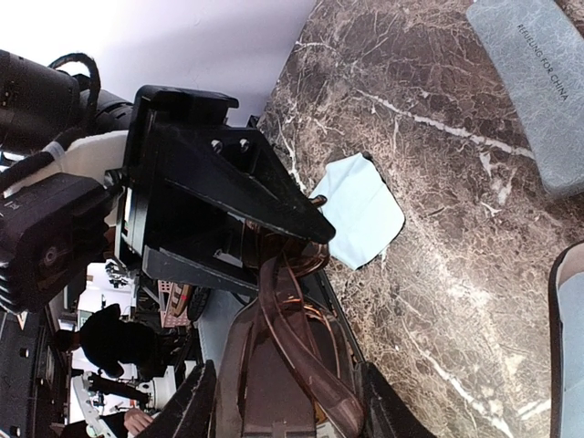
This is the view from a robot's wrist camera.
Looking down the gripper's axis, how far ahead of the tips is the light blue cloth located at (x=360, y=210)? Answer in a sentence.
Depth-wise, along the approach, the light blue cloth located at (x=360, y=210) lies in front of the fingers by 226 mm.
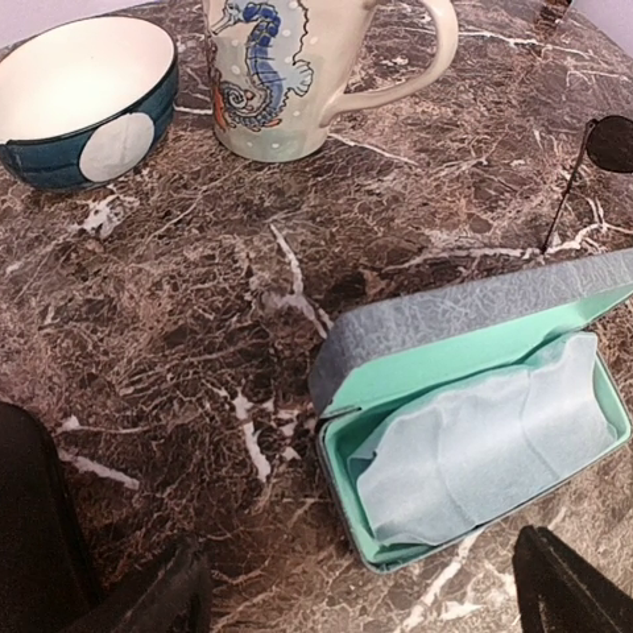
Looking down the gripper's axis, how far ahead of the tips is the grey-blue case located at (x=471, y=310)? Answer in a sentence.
Depth-wise, along the approach, the grey-blue case located at (x=471, y=310) lies in front of the fingers by 61 mm.
